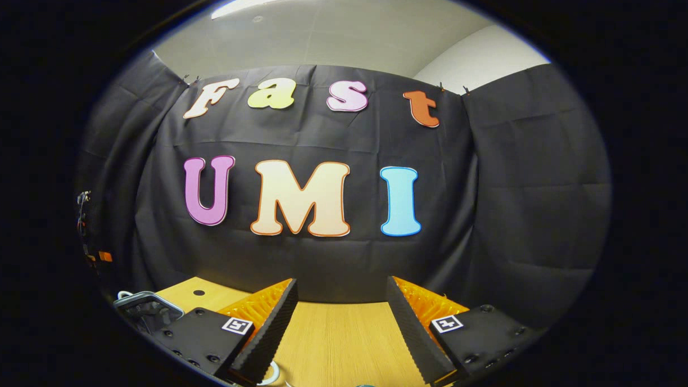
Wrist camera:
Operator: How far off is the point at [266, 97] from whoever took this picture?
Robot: 68.6 centimeters
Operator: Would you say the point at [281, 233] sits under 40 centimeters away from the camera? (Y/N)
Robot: N
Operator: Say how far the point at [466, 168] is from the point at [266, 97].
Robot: 108.0 centimeters
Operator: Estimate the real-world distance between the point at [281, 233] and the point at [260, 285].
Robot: 26.6 centimeters
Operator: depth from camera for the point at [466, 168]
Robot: 78.0 centimeters
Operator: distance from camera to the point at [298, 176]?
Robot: 64.0 centimeters
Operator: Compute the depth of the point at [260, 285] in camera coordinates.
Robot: 55.7 centimeters
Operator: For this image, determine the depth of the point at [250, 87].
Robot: 68.3 centimeters
